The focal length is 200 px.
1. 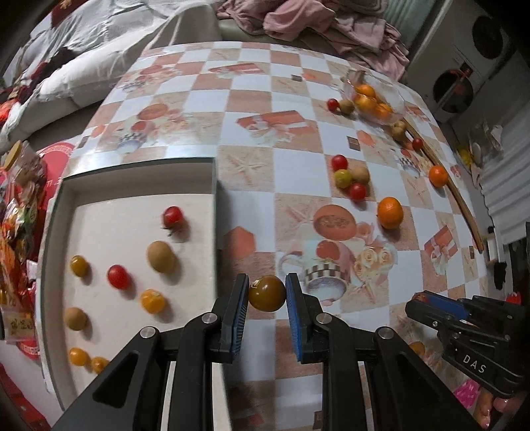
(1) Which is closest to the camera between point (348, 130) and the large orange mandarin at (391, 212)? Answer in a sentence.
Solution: Out of point (348, 130) and the large orange mandarin at (391, 212), closest to the camera is the large orange mandarin at (391, 212).
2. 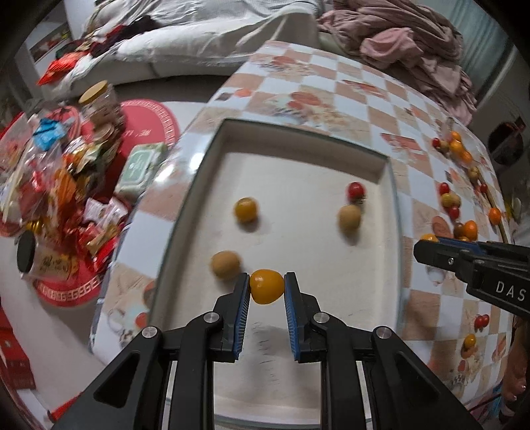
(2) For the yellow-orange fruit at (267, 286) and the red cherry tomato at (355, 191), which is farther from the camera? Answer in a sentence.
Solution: Measured from the camera, the farther of the yellow-orange fruit at (267, 286) and the red cherry tomato at (355, 191) is the red cherry tomato.
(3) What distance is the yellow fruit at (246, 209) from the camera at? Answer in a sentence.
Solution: The yellow fruit at (246, 209) has a depth from the camera of 18.7cm.
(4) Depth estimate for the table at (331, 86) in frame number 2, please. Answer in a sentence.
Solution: The table at (331, 86) in frame number 2 appears at a camera distance of 32.0cm.
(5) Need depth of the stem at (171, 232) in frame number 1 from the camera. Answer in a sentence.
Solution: The z-distance from the camera to the stem at (171, 232) in frame number 1 is 18.5cm.
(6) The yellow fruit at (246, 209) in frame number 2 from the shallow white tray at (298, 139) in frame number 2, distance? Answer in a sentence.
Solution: The estimated distance from the shallow white tray at (298, 139) in frame number 2 to the yellow fruit at (246, 209) in frame number 2 is 11.1cm.
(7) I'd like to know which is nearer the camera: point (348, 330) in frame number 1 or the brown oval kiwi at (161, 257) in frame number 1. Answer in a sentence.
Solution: Of point (348, 330) in frame number 1 and the brown oval kiwi at (161, 257) in frame number 1, the shallower in depth is point (348, 330) in frame number 1.
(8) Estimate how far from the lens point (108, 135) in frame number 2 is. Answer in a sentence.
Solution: Measured from the camera, point (108, 135) in frame number 2 is 41.7cm away.
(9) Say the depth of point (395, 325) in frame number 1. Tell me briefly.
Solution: The depth at point (395, 325) in frame number 1 is 18.3cm.
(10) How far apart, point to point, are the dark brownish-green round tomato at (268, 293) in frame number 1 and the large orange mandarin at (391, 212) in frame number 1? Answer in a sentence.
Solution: The estimated distance from the large orange mandarin at (391, 212) in frame number 1 to the dark brownish-green round tomato at (268, 293) in frame number 1 is 17.2cm.
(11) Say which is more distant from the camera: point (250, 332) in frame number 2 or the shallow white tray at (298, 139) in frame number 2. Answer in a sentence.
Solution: Of the pair point (250, 332) in frame number 2 and the shallow white tray at (298, 139) in frame number 2, the one farther out is the shallow white tray at (298, 139) in frame number 2.
